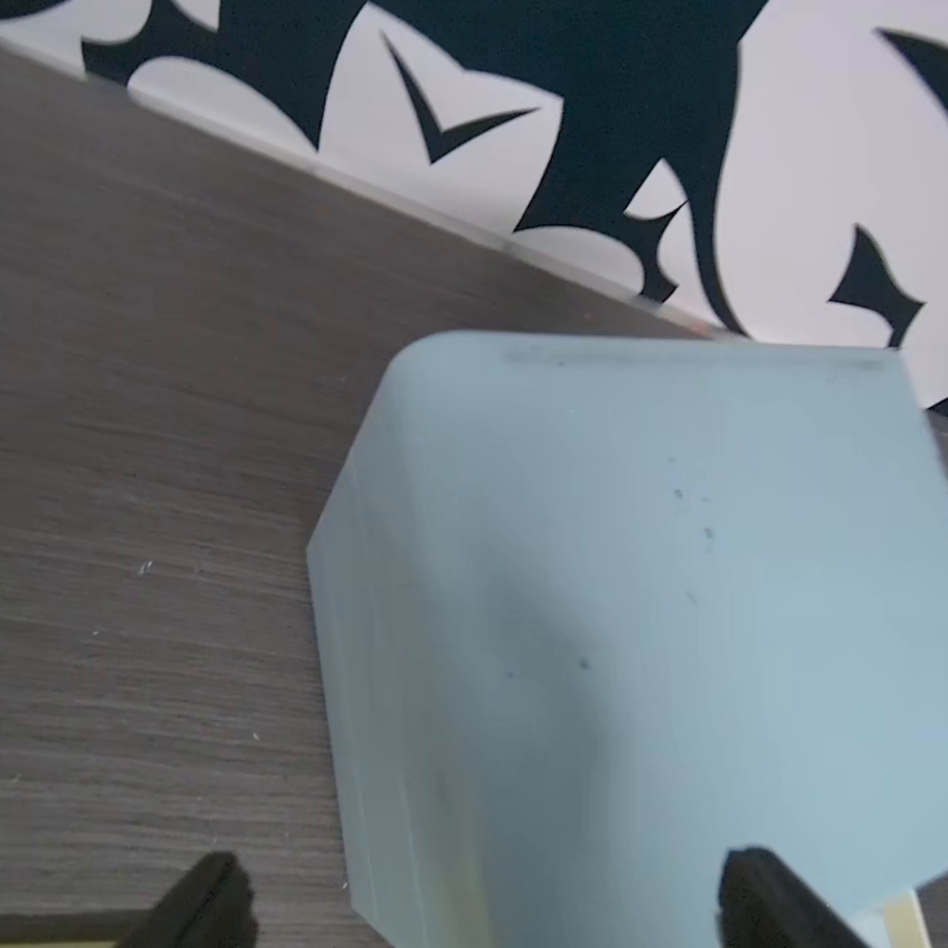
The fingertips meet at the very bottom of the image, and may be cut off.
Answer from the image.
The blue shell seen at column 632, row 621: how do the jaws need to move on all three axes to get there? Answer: Travel 3.3 cm right, 1.2 cm up and 4.8 cm forward.
